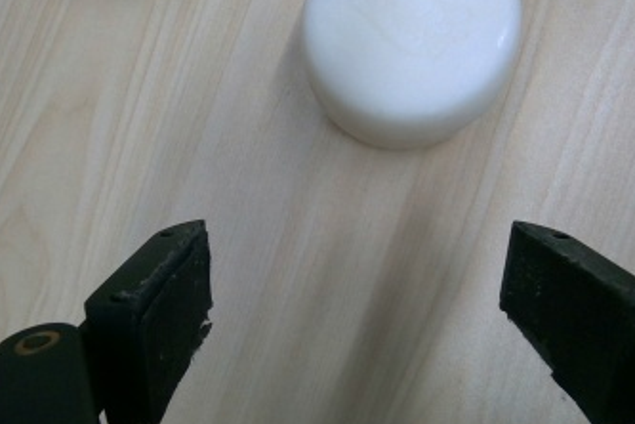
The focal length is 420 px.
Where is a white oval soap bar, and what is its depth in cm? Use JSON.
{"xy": [410, 50], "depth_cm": 11.6}
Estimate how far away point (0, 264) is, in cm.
17.0
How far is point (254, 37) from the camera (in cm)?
16.1
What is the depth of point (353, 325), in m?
0.15
